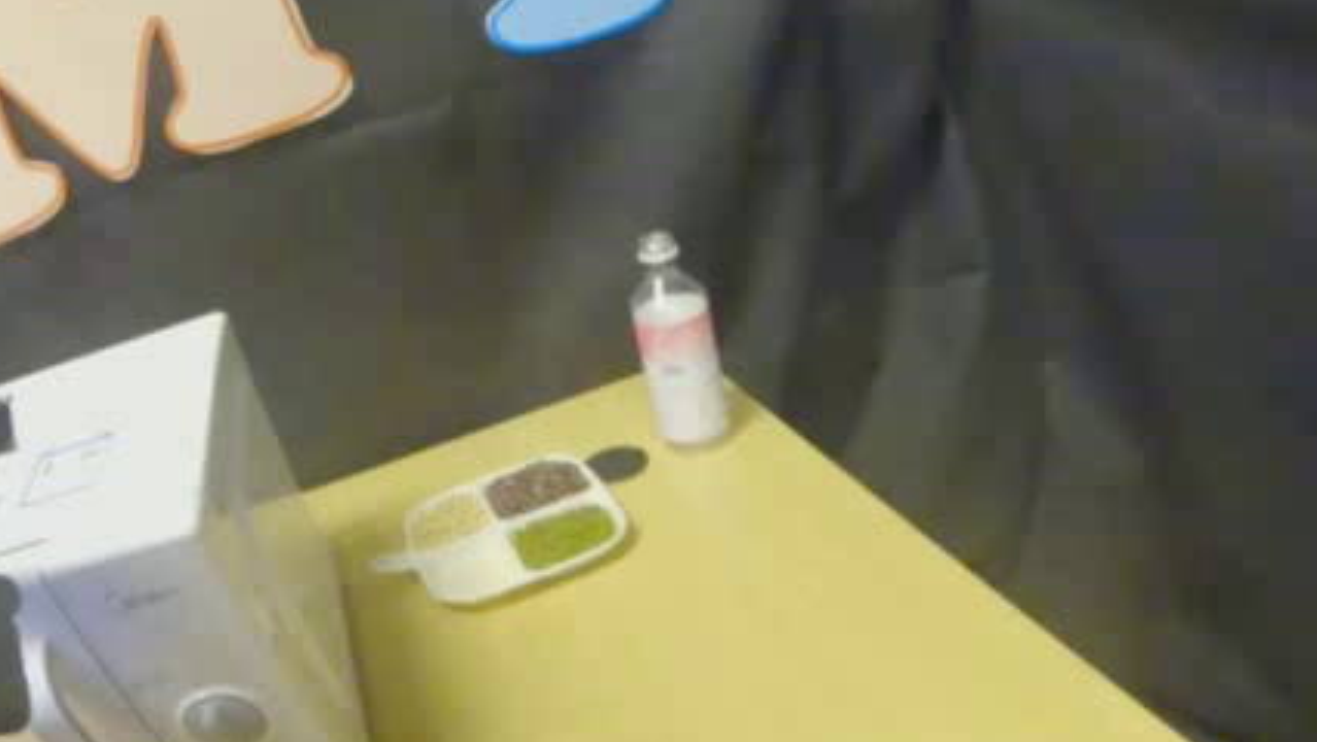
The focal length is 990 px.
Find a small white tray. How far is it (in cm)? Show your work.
Location: (465, 567)
Endpoints: (402, 568), (611, 493)
Apparent span = sqrt((611 - 402)^2 + (568 - 493)^2) = 222 px
Physical span ≈ 17.0 cm
Depth = focal length * physical span / apparent span = 990 * 17.0 / 222 = 75.8 cm
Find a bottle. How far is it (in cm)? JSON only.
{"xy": [672, 304], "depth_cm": 74.6}
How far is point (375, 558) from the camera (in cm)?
75.2
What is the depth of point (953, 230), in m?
1.005
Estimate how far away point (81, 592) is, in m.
0.372
